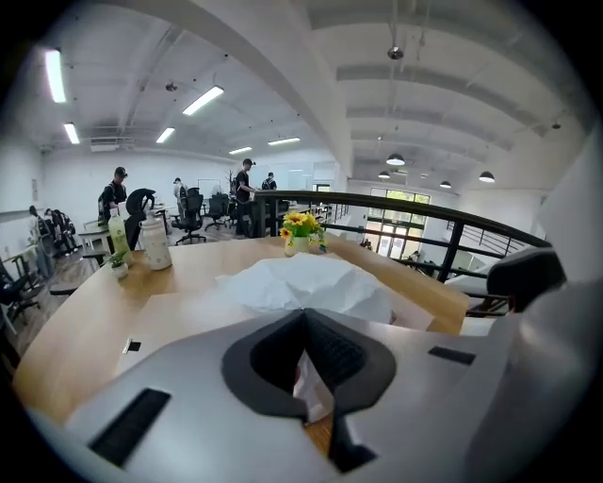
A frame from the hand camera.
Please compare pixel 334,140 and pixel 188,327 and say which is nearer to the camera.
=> pixel 188,327
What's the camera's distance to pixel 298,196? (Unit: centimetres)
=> 104.3 centimetres
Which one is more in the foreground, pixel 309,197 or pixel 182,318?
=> pixel 182,318
